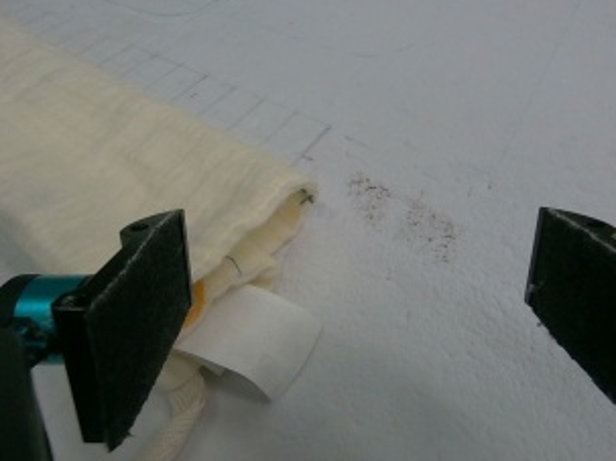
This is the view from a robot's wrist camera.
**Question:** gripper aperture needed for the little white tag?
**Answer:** About 1.4 inches, judging by the image.

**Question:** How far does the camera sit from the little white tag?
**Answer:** That's 5.5 inches.

